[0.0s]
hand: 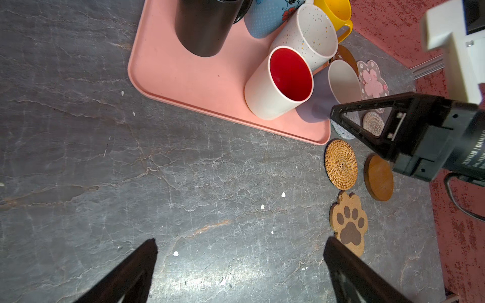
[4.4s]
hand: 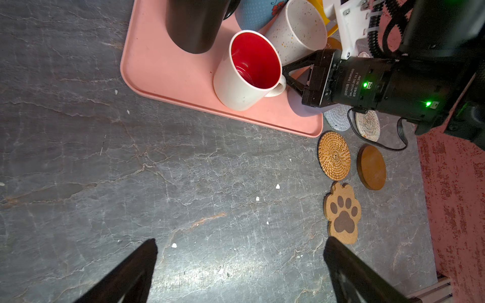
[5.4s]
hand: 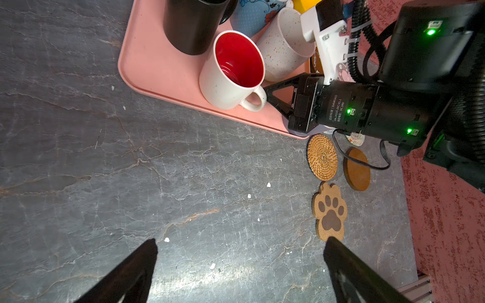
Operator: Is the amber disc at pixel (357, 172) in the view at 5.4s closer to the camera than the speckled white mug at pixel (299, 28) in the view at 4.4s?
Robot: nope
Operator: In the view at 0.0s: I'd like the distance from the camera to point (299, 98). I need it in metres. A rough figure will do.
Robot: 0.27
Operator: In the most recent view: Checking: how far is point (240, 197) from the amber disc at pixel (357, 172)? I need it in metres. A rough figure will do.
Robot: 0.36
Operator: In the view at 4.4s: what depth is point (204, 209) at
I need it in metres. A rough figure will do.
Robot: 0.26
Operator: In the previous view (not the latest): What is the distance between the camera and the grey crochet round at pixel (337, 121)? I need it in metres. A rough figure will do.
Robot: 0.42
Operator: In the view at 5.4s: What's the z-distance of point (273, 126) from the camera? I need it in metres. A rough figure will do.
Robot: 0.36
